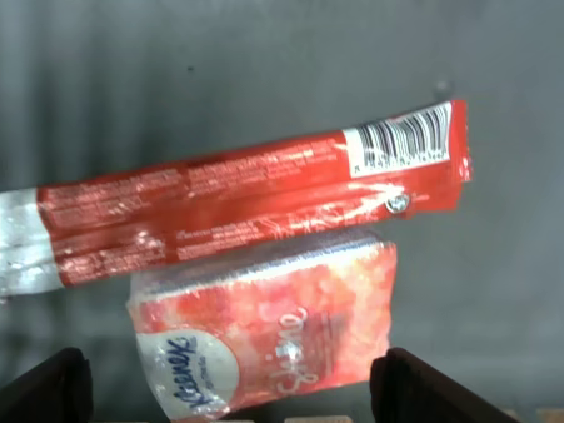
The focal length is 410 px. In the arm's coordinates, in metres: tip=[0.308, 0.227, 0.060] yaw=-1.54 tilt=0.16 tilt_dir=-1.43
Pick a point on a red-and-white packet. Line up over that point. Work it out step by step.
Red-and-white packet: pixel (45, 238)
Going straight down, the gripper lands at: (224, 326)
Gap right in the picture ≈ -0.045 m
Gap up in the picture ≈ 0.022 m
Picture right, in the arm's axes = (cos(yaw), sin(yaw)) = (cos(-1.54), sin(-1.54)) = (0.031, -1.000)
Picture up, in the arm's axes = (-sin(yaw), cos(yaw)) = (1.000, 0.031)
Move = gap right * picture right + gap up * picture up = -0.045 * (0.031, -1.000) + 0.022 * (1.000, 0.031) = (0.021, 0.046) m
Target = tip + move = (0.308, 0.227) + (0.021, 0.046) = (0.329, 0.273) m
Distance to move = sqrt(0.021^2 + 0.046^2) = 0.051 m
Lined up before moving (within 0.02 m)? 0.051 >= 0.02, so no
